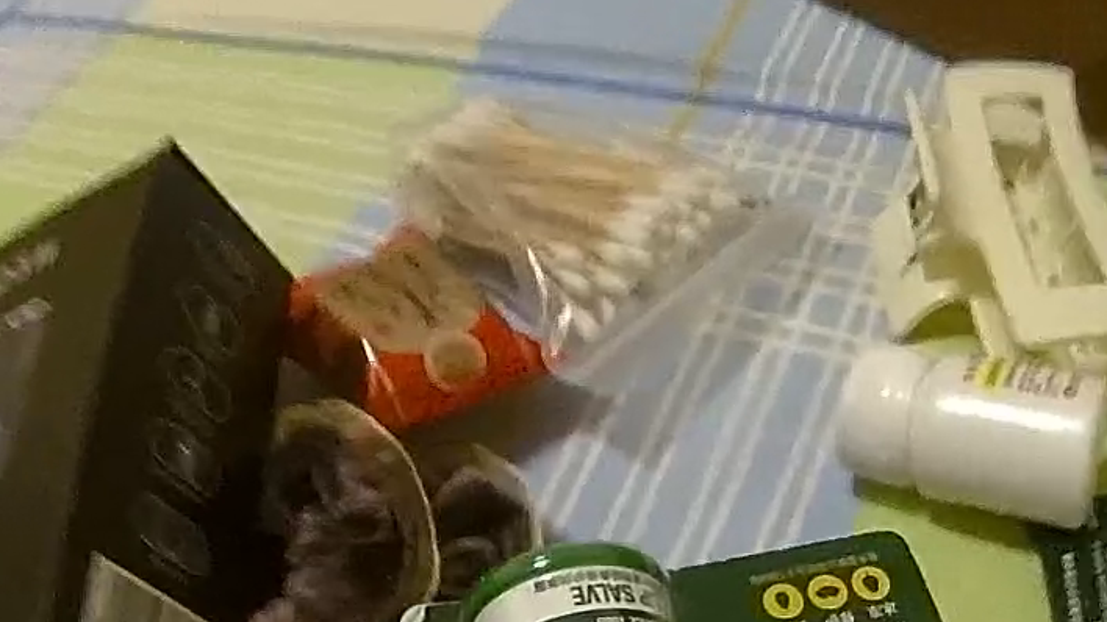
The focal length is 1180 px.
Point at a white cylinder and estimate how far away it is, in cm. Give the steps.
Position in the image: (963, 430)
Edges: (957, 501), (986, 357)
Span in the image = sqrt((986 - 957)^2 + (501 - 357)^2) = 147 px
Actual span ≈ 2.6 cm
Depth = focal length * actual span / span in the image = 1180 * 2.6 / 147 = 20.9 cm
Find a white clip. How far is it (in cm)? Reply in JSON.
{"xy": [998, 225], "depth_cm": 22.2}
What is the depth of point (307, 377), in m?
0.233
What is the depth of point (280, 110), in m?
0.328
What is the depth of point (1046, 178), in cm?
23.0
